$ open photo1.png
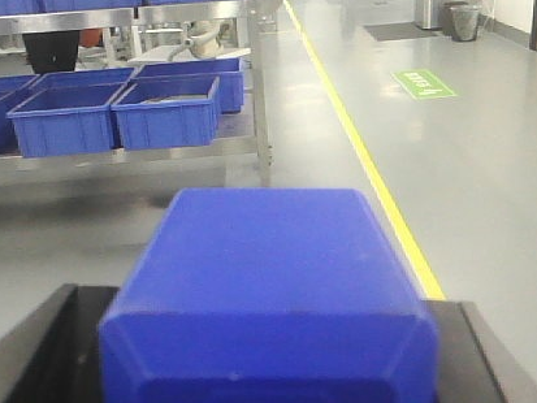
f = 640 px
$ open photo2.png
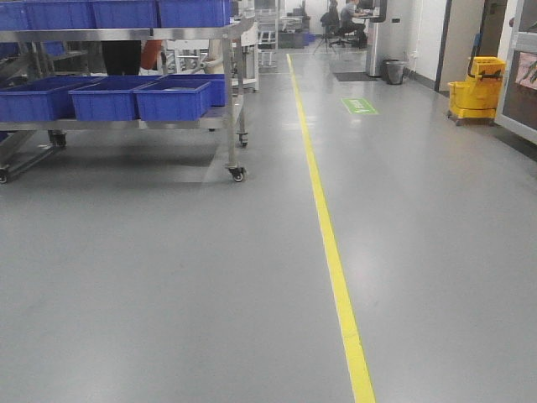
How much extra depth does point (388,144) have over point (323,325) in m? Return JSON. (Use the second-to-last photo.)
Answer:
{"result_m": 2.98}
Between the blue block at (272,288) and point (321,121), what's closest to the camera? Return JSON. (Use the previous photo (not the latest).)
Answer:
{"result": "blue block at (272,288)"}
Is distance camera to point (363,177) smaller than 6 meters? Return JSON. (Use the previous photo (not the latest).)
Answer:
{"result": true}
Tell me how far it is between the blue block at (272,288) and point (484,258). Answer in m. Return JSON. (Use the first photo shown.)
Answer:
{"result_m": 2.13}
